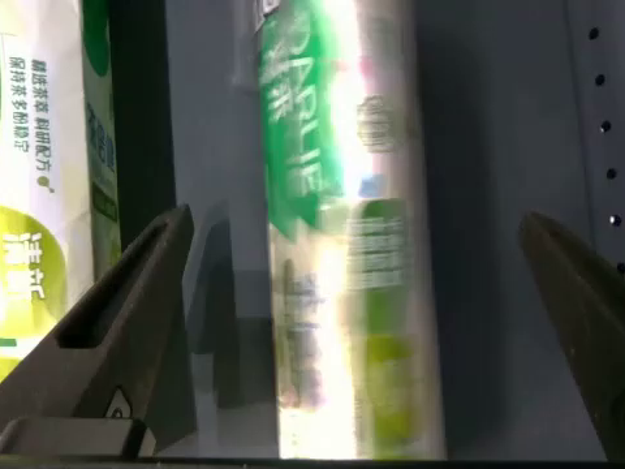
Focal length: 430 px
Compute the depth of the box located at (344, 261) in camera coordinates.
123 mm.
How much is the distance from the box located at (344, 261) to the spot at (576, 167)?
185 mm.
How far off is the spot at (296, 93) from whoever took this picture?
128 mm.
